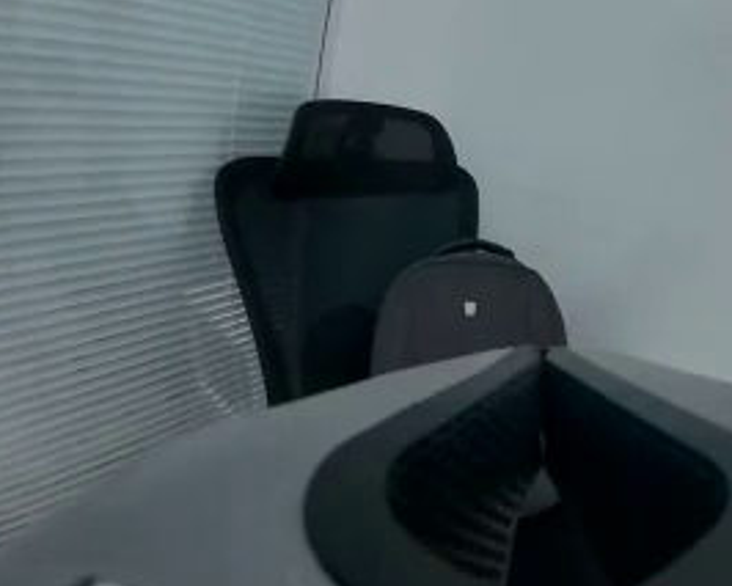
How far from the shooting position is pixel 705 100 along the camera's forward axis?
1.643 feet

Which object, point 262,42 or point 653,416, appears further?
point 262,42

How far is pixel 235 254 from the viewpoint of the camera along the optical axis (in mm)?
757

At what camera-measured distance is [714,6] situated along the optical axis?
415 millimetres

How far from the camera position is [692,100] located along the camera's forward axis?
1.696 feet

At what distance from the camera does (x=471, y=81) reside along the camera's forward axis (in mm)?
770

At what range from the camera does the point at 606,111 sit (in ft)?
2.055

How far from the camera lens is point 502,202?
86.3 centimetres

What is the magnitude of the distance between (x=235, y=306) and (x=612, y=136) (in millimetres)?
824

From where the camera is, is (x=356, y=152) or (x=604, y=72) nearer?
(x=604, y=72)

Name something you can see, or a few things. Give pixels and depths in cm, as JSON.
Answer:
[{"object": "backpack", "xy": [466, 306], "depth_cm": 74.4}]

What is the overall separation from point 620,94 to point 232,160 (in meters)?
0.727

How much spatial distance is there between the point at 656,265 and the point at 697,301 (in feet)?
0.370

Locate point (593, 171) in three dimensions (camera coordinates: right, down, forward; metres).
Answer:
(0.427, -0.219, 0.694)

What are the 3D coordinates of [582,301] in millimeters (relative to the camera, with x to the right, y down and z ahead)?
(442, 38, 817)

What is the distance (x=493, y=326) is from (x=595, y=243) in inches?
10.79

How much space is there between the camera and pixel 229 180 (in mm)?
749
